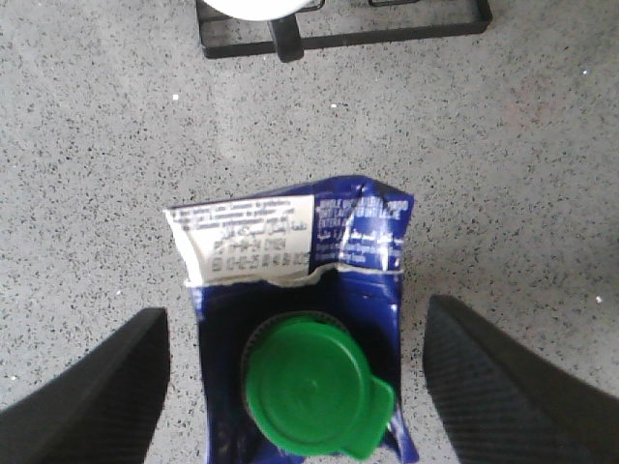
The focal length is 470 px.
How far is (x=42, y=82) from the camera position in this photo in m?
0.35

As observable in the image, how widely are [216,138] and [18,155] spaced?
0.446ft

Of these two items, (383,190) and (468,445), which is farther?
(383,190)

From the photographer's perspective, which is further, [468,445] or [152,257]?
[152,257]

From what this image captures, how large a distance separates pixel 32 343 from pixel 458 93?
0.35 metres

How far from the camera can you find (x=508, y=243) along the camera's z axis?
34.3 cm

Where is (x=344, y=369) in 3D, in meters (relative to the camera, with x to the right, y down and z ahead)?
(0.009, 0.040, 0.120)

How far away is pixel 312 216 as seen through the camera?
0.13 metres

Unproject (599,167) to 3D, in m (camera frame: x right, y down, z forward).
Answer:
(0.221, -0.033, 0.365)

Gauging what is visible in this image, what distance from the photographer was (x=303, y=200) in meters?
0.13

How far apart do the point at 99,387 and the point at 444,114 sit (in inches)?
13.33

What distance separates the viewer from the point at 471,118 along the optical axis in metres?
0.37

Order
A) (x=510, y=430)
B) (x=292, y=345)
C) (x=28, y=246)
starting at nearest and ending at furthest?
(x=510, y=430), (x=292, y=345), (x=28, y=246)

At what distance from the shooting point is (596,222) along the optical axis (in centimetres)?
35.2

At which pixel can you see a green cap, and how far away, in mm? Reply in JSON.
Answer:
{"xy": [312, 388], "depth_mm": 120}

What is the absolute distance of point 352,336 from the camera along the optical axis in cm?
12.9

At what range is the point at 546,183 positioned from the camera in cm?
35.8

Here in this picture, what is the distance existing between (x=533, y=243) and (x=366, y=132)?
145mm
